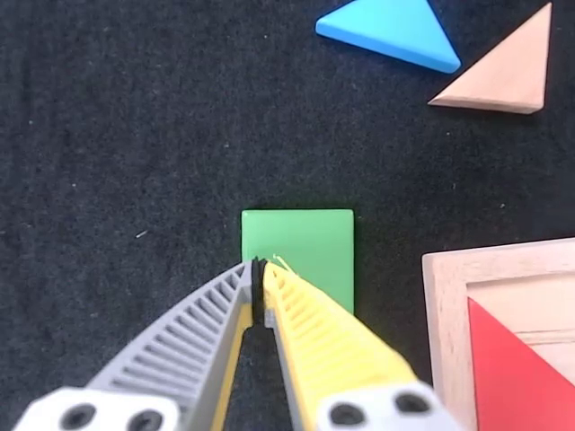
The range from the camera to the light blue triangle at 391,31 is 5.0 in.
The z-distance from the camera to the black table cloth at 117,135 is 5.2 in.
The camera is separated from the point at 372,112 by 5.3 in.
